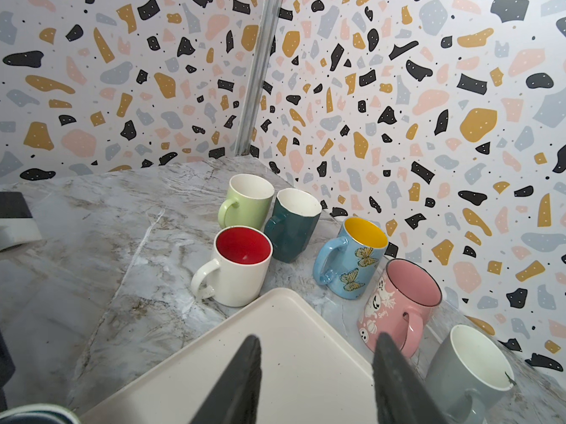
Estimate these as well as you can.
1. If you compare how far the tray near (317, 395) and the handle near (322, 277) are from the gripper's fingertips, which one is farther? Answer in JSON.
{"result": "handle"}
2. To land on the tray near (317, 395), should the mug near (235, 270) move up or down on screen? Answer in JSON.
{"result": "down"}
3. Which way, left or right, should the handle near (322, 277) be dragged across the image to reach the mug near (235, 270)? Answer in JSON.
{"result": "left"}
4. Picture the gripper moving 0.17 meters forward the way it points: would its fingertips end up past the mug near (235, 270)? Answer in JSON.
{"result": false}
